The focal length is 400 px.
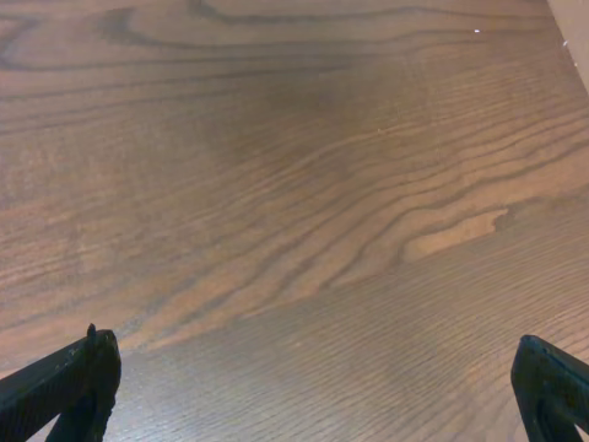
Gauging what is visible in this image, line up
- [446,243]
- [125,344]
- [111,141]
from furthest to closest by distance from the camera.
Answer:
[446,243] → [111,141] → [125,344]

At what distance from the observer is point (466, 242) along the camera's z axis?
365mm

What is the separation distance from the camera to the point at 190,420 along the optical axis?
0.987ft

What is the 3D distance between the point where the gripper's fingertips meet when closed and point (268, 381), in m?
0.239

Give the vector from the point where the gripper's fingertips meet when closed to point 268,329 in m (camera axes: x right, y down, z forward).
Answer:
(-0.026, 0.053, 0.227)

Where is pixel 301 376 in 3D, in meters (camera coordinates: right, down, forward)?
(0.006, 0.124, 0.319)

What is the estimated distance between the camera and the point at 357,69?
0.385 meters

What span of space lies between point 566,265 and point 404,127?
0.212 meters

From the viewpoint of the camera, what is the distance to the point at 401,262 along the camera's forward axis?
1.150 ft

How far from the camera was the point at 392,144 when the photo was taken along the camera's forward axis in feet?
1.225

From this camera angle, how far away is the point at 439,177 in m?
0.375

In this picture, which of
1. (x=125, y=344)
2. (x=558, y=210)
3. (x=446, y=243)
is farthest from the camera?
(x=558, y=210)

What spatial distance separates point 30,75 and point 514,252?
45.5cm

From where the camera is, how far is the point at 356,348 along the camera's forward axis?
0.329 m

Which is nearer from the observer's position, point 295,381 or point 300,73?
point 295,381

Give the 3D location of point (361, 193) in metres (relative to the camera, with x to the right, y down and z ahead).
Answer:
(0.061, -0.025, 0.358)

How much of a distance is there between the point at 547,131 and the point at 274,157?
29.6 centimetres

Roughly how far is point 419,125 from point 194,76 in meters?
0.215

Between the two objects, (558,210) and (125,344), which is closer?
(125,344)

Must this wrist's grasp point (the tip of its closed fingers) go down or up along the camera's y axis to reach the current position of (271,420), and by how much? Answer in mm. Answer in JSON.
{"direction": "down", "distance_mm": 120}

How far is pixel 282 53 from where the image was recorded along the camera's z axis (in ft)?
1.232

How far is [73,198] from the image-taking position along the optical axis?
1.051 feet

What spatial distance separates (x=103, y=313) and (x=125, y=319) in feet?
0.055

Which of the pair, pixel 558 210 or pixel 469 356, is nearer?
pixel 469 356

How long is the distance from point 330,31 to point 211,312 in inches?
11.29

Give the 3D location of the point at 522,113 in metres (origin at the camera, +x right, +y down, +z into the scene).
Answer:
(0.242, -0.114, 0.407)

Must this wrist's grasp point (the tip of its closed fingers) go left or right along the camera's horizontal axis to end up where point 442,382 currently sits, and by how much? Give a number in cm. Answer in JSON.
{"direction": "right", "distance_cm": 12.2}
